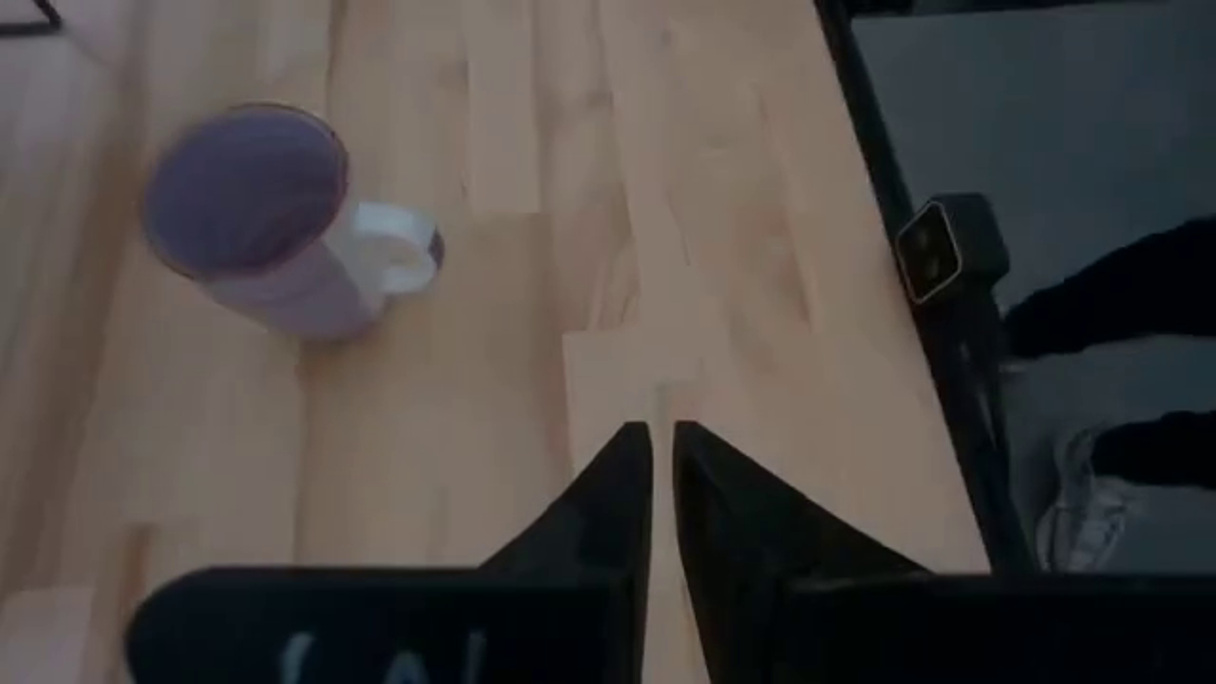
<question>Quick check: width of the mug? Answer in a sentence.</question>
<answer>The real-world width of the mug is close to 3.1 inches.</answer>
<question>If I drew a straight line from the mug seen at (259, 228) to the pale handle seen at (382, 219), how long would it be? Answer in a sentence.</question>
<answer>In the real scene, the mug seen at (259, 228) and the pale handle seen at (382, 219) are separated by 3.2 inches, point to point.</answer>
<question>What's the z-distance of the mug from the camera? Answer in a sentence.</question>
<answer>Judging by eye, the mug is 11.8 inches from the camera.</answer>
